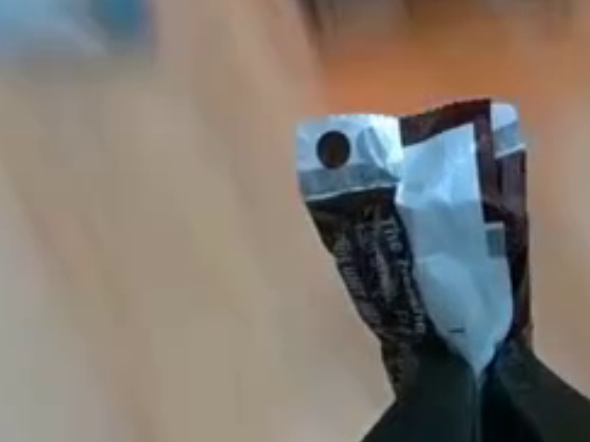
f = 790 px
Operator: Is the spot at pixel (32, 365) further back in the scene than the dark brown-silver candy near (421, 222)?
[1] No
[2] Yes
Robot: [2] Yes
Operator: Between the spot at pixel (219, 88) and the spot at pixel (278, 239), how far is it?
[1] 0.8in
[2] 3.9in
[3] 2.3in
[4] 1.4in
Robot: [3] 2.3in
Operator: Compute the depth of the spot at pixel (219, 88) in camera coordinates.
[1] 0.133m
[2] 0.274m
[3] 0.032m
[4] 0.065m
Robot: [2] 0.274m
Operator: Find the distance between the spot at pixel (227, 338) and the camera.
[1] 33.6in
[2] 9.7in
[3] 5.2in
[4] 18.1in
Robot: [2] 9.7in
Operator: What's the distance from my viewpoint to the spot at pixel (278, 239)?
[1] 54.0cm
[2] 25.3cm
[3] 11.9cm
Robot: [2] 25.3cm
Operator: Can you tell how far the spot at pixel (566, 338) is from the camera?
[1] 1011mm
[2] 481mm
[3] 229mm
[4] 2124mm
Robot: [3] 229mm
